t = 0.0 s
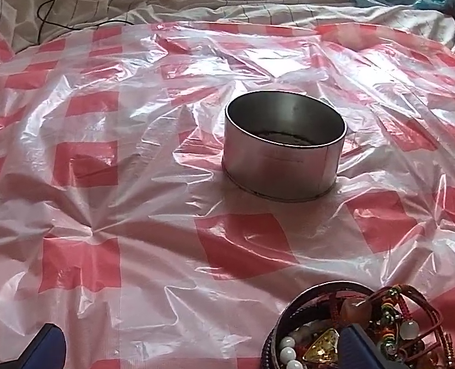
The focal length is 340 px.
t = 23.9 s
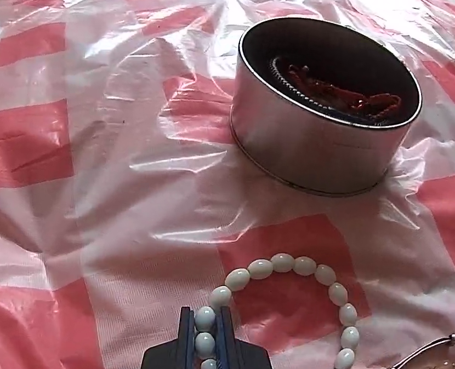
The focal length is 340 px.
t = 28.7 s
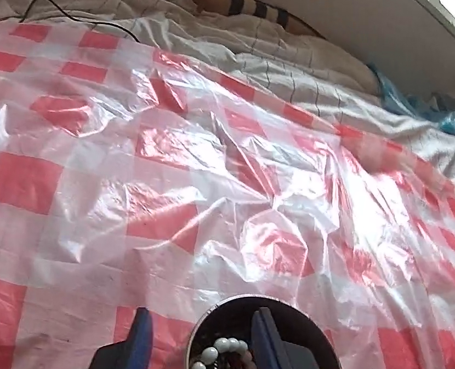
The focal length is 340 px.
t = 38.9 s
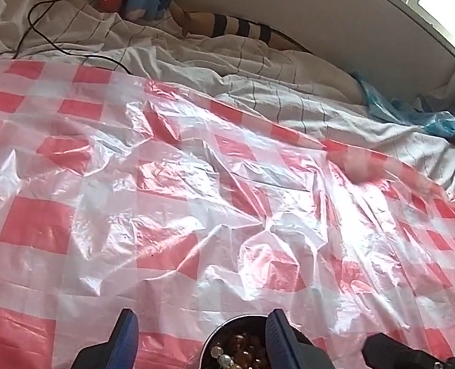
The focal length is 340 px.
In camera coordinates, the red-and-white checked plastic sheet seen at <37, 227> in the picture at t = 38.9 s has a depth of 23 cm.
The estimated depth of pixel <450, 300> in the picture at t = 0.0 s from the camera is 17 cm.
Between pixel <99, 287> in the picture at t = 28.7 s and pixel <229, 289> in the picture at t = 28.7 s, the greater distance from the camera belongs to pixel <229, 289> in the picture at t = 28.7 s.
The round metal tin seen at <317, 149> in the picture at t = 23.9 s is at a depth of 14 cm.
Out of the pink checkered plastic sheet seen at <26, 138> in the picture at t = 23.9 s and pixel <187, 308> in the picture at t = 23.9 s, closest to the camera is pixel <187, 308> in the picture at t = 23.9 s.
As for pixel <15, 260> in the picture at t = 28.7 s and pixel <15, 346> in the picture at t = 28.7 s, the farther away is pixel <15, 260> in the picture at t = 28.7 s.
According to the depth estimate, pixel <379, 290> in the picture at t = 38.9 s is 36 cm from the camera.
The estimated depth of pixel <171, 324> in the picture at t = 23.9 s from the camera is 12 cm.
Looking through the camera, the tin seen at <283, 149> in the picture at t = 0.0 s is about 23 cm away.
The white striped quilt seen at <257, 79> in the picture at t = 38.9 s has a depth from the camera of 77 cm.
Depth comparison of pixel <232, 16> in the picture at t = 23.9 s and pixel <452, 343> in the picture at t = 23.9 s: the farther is pixel <232, 16> in the picture at t = 23.9 s.
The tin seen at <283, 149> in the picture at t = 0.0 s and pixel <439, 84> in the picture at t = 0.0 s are 50 cm apart.
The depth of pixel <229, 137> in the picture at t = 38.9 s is 52 cm.
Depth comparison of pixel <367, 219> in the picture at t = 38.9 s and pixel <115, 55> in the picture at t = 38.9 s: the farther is pixel <115, 55> in the picture at t = 38.9 s.
